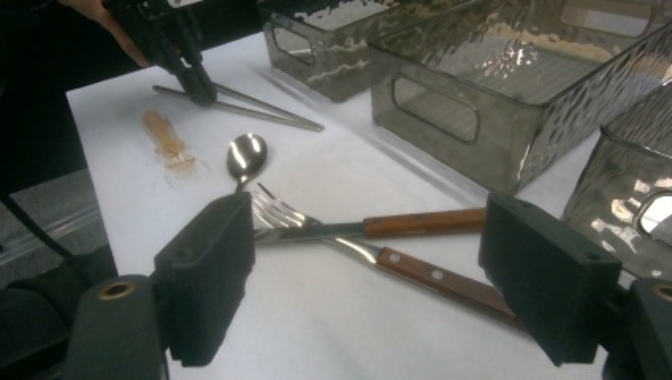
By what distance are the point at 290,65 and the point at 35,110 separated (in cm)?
109.4

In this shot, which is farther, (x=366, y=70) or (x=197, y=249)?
(x=366, y=70)

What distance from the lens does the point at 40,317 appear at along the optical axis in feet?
0.837

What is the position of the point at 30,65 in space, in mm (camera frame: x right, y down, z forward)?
(-879, -360, 988)

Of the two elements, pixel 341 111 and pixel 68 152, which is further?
pixel 68 152

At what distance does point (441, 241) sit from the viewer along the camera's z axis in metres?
0.227

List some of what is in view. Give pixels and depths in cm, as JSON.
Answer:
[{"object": "wooden-handled fork", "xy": [278, 216], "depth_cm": 25.7}, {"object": "wooden-handled knife", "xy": [444, 282], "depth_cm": 19.4}]

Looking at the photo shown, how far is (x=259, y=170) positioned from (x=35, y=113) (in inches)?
46.39

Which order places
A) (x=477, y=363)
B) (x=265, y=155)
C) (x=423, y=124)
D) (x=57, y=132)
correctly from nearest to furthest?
(x=477, y=363) < (x=423, y=124) < (x=265, y=155) < (x=57, y=132)

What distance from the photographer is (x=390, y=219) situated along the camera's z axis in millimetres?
229

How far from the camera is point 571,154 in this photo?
0.274 m

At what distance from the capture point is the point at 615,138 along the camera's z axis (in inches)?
6.62

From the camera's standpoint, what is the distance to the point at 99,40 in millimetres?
1031

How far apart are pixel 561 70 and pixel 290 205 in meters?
0.333

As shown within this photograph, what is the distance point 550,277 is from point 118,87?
523 millimetres

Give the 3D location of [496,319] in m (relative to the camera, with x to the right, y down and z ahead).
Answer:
(0.087, 0.070, 0.185)

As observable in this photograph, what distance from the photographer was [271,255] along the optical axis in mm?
231

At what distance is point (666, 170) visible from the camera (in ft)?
0.512
